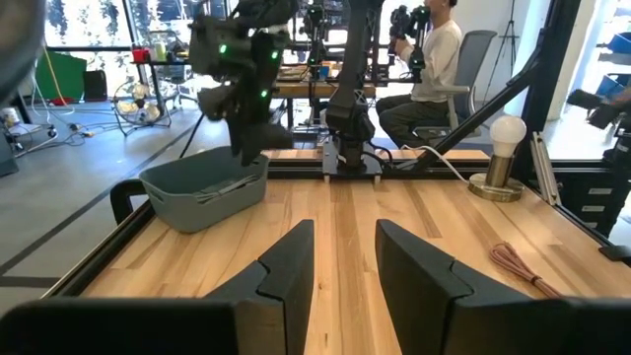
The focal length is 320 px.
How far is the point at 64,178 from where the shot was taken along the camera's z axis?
269.7 cm

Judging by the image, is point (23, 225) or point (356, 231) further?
point (23, 225)

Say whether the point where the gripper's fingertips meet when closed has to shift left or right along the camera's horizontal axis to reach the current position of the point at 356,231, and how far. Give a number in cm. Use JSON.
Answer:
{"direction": "right", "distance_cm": 5.3}

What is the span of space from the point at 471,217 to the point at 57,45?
5354 mm

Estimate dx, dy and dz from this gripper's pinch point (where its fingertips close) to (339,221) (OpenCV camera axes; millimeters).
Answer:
(28, 51, 441)

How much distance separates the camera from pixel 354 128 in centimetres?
64.6

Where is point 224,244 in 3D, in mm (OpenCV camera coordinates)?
(-145, 98, 494)

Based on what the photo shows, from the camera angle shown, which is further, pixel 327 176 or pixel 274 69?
pixel 327 176

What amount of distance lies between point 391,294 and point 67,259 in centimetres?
222.2

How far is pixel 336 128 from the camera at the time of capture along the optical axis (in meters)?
0.659

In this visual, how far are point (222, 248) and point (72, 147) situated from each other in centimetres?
387.2

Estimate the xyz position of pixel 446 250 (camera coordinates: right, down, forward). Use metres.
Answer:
(0.192, 0.105, 0.475)

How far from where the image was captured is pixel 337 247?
0.487 m

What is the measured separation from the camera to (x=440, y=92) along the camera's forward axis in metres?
1.976

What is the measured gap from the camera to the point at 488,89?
13.907 ft

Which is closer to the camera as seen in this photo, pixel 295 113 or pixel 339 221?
pixel 339 221

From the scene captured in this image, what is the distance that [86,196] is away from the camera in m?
2.405

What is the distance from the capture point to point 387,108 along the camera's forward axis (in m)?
2.191

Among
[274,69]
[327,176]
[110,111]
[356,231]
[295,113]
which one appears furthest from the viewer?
[110,111]

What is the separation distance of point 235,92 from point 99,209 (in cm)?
230.0

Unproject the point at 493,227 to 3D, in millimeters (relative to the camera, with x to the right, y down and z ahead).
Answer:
(294, 78, 531)

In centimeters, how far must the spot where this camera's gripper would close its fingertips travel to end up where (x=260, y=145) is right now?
38.1

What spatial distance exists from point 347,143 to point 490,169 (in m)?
0.291

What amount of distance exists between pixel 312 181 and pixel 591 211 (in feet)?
2.047

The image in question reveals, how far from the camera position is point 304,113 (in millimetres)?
3222

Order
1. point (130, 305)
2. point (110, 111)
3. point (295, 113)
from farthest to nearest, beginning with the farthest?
point (110, 111), point (295, 113), point (130, 305)

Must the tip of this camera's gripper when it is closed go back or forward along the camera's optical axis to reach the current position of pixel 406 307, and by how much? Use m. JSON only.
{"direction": "back", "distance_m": 0.031}
